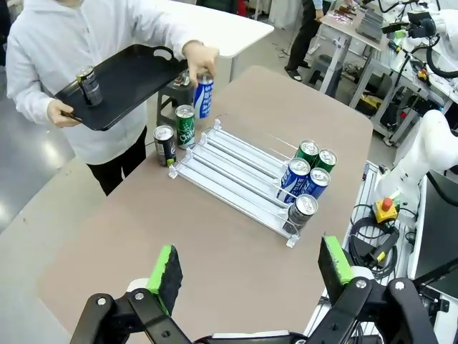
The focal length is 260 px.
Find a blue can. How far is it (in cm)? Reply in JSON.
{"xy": [295, 177], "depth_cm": 58.5}
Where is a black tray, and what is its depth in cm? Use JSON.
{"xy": [139, 71], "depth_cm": 74.2}
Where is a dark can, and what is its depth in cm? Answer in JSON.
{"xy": [304, 207], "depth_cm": 54.7}
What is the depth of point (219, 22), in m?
1.420
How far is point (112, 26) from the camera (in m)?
0.647
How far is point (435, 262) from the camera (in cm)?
69.9
